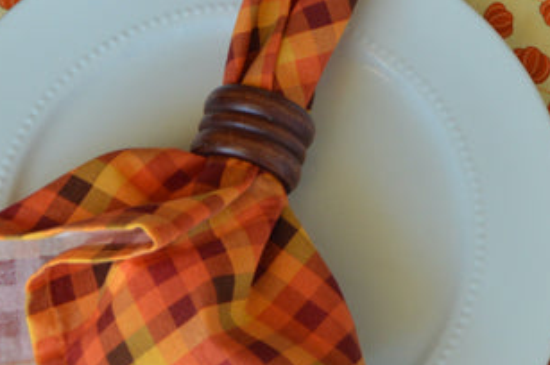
Roughly how long would you say the wooden napkin ring seen at 257,129 is? Answer in inches. Answer in JSON. -> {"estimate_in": 1.8}
I'd like the distance from the camera to the wooden napkin ring seen at 257,129. Answer in inches. Answer in JSON. -> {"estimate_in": 32.4}
